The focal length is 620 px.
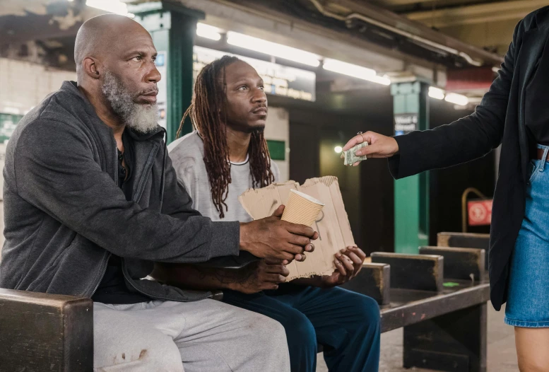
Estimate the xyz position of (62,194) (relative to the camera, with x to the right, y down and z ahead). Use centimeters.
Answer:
(-62, 3, 184)

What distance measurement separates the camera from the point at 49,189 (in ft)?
6.06

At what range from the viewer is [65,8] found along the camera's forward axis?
229 inches

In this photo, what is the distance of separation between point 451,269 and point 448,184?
1262cm

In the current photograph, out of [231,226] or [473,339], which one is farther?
[473,339]

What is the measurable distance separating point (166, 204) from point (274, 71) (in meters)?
5.79

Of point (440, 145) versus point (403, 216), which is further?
point (403, 216)

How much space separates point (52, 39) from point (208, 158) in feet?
11.7

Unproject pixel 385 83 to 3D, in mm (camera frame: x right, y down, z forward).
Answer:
(1859, -1722, 10438)

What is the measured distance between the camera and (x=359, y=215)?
47.9ft

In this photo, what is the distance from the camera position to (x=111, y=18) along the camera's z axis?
2197 millimetres

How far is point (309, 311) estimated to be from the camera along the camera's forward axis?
9.06 ft

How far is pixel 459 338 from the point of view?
4184 mm

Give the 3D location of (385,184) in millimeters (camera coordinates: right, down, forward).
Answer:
(2763, -44, 15516)

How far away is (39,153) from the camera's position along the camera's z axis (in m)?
1.85

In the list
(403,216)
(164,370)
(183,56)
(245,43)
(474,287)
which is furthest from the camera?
(403,216)

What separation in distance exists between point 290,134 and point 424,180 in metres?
2.64

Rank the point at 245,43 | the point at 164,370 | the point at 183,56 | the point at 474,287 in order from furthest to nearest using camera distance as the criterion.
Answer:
1. the point at 245,43
2. the point at 183,56
3. the point at 474,287
4. the point at 164,370

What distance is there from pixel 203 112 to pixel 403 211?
8.10m

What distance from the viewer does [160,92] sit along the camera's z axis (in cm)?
576

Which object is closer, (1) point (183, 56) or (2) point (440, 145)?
(2) point (440, 145)

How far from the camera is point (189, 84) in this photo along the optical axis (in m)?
5.76

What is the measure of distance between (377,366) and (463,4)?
7.92 metres
